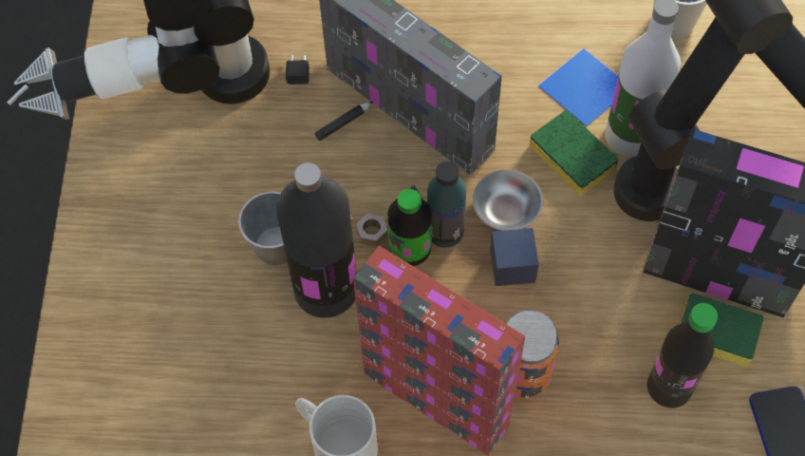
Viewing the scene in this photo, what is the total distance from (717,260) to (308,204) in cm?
54.5

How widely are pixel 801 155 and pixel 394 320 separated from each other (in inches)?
28.67

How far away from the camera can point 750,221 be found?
1.534m

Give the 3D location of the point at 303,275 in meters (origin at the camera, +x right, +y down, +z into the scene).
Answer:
(-0.126, 0.059, 1.607)

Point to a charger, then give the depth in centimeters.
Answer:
(297, 71), 187.5 centimeters

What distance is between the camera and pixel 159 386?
167.4 cm

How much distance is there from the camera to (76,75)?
5.757ft

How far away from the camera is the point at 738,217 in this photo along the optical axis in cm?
153.4

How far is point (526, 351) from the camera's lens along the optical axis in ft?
5.083

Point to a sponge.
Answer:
(730, 330)

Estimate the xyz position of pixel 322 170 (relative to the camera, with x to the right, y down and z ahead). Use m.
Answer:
(-0.115, -0.083, 1.824)

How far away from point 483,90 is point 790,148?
49.0cm

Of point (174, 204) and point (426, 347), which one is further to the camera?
point (174, 204)

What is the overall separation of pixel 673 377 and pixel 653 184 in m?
0.290

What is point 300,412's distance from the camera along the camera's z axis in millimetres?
1614

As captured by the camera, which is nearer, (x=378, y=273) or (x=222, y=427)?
(x=378, y=273)

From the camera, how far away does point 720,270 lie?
1.659m

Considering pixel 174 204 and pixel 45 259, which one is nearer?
pixel 174 204

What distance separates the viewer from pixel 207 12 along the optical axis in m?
1.691
